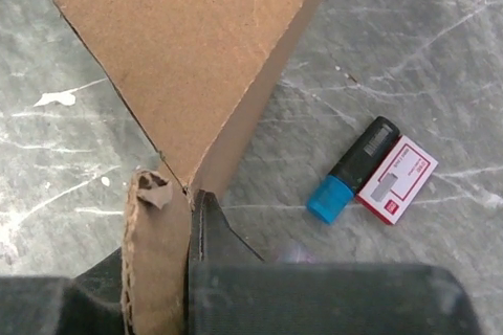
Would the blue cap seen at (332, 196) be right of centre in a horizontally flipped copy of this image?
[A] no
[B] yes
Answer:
A
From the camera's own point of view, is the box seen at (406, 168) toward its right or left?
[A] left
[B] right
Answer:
B
